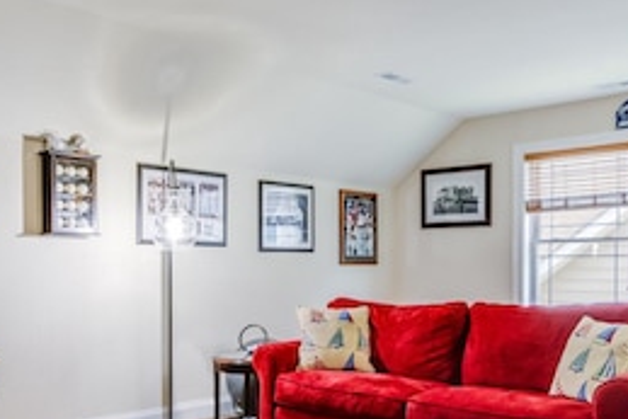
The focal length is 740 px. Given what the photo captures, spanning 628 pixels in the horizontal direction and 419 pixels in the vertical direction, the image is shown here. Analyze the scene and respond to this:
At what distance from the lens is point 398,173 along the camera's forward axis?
24.1 ft

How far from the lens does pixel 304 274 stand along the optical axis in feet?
21.5

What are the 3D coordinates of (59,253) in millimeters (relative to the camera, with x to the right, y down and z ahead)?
(-1662, 293, 4769)

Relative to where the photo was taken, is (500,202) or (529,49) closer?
(529,49)

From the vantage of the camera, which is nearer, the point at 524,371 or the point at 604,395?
the point at 604,395

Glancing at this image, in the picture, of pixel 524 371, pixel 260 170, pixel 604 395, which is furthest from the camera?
pixel 260 170

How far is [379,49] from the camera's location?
4990 millimetres

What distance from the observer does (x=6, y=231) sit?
4511mm

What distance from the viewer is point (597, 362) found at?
12.0ft

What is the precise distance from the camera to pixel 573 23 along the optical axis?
14.9 ft

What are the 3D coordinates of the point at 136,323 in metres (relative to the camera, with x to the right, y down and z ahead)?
(-1.26, 0.82, 5.17)

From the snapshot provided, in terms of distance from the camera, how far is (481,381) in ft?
13.7

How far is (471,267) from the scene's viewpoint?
22.9ft

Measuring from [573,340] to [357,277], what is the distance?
3.42 metres

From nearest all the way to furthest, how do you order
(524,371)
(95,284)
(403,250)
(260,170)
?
(524,371) < (95,284) < (260,170) < (403,250)

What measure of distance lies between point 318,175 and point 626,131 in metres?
2.53

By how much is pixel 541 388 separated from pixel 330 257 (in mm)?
3130

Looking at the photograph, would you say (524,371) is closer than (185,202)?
Yes

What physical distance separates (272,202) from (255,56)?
1.64 metres

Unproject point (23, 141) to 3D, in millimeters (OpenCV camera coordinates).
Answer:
(-1823, -411, 4646)

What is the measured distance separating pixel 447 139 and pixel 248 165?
2.16 m

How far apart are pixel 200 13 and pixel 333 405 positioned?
232 centimetres

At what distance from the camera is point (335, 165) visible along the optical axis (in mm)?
6719
